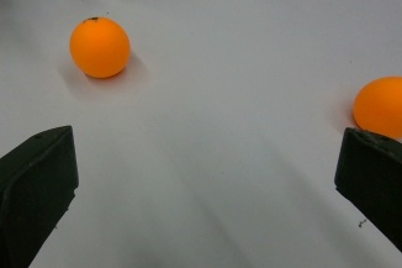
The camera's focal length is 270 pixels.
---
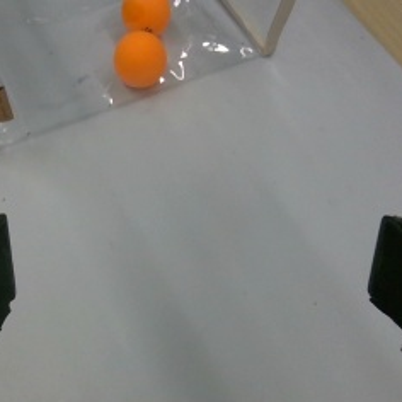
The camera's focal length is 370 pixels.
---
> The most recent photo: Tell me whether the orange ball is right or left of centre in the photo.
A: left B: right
A
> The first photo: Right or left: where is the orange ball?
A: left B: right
A
